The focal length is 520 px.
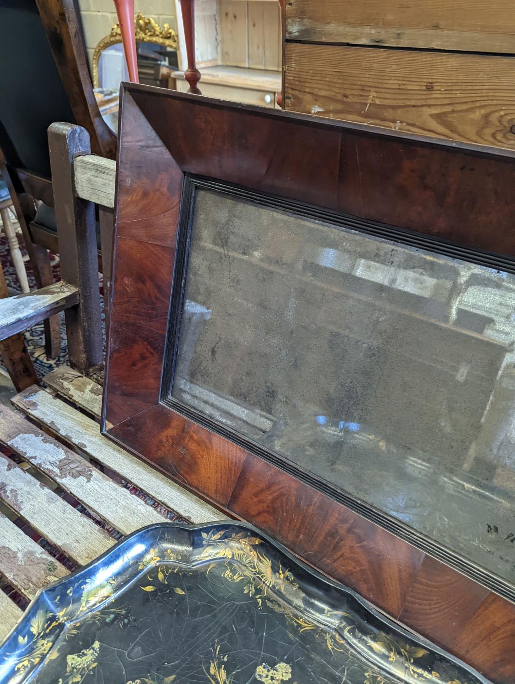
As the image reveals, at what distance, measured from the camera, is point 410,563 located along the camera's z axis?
0.61 meters

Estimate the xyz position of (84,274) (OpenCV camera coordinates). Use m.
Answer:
(-0.35, -0.14, 1.06)

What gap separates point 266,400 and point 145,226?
317 millimetres

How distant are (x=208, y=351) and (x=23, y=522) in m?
0.90

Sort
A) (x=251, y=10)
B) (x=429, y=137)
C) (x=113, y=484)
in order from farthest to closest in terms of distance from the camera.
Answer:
(x=251, y=10) > (x=113, y=484) > (x=429, y=137)

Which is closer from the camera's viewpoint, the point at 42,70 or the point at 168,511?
the point at 168,511

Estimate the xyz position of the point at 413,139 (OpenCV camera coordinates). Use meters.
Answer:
(0.16, -0.20, 0.52)

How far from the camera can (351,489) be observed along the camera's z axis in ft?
2.17

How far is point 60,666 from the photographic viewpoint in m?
0.60

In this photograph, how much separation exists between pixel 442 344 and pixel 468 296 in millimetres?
61

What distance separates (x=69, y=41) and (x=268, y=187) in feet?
2.91

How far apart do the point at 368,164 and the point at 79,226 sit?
2.12 feet

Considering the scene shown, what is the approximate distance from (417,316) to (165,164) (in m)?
0.42

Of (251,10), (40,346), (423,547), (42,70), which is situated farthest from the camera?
(251,10)

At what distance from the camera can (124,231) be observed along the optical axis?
794mm

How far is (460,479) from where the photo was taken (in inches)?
23.3

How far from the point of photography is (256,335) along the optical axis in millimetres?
727

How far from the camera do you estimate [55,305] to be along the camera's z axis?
102 centimetres

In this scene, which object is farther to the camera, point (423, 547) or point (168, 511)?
point (168, 511)

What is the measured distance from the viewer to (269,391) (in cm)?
73

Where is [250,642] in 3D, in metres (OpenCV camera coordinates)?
(-0.01, 0.36, 0.63)

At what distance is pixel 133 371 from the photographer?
840 mm

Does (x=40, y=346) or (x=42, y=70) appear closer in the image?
(x=42, y=70)
